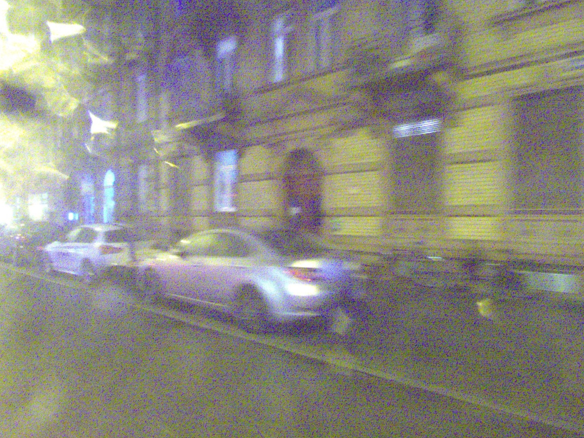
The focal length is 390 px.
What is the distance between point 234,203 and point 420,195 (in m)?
6.42

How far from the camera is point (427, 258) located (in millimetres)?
8237

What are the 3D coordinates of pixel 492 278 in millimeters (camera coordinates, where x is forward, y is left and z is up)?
(7742, -3866, -1114)

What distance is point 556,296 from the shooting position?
7071 millimetres

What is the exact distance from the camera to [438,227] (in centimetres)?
855

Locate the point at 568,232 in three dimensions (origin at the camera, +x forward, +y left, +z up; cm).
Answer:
(710, -487, -23)

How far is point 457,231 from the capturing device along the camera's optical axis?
27.1ft

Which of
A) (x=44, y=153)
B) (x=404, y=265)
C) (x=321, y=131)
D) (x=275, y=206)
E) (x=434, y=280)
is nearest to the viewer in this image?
(x=434, y=280)

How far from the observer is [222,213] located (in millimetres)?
12972

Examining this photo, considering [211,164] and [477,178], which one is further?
[211,164]

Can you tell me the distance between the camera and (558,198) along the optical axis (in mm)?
7294

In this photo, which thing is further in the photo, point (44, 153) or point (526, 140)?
point (44, 153)

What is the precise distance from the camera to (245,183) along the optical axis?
40.3 ft

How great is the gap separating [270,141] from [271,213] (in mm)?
2048

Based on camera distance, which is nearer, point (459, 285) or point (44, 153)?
point (459, 285)

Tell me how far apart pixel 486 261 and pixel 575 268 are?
139cm

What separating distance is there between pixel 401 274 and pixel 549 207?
310cm

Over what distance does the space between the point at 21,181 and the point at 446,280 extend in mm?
28473

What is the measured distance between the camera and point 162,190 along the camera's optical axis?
15.3m

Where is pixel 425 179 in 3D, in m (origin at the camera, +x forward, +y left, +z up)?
(8.82, -2.95, 0.84)

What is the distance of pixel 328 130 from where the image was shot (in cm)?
1022

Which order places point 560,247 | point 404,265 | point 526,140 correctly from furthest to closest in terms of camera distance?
point 404,265
point 526,140
point 560,247

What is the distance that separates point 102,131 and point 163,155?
565 cm
